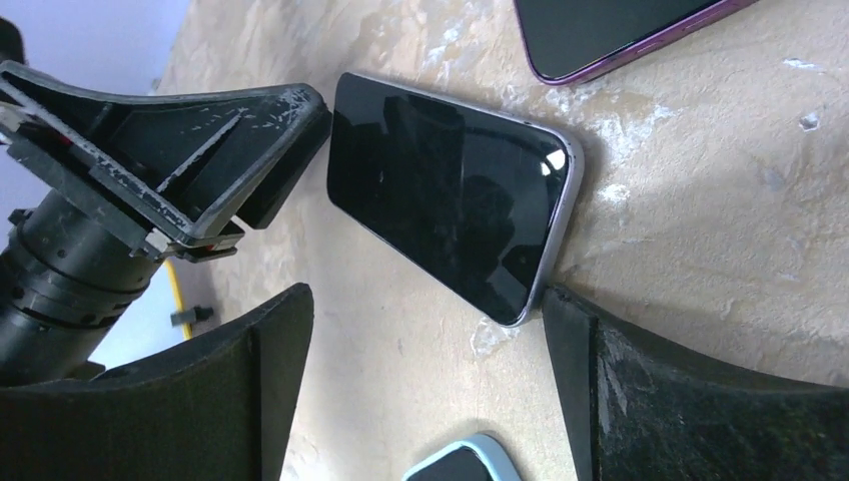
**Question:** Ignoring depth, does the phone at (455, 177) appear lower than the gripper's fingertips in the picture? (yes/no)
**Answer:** No.

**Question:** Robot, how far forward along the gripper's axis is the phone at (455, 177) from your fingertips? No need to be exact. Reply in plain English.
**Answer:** For the fingertips to be even with the phone at (455, 177), the arm must advance 4 cm.

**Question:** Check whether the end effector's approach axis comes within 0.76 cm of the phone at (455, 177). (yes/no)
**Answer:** No.

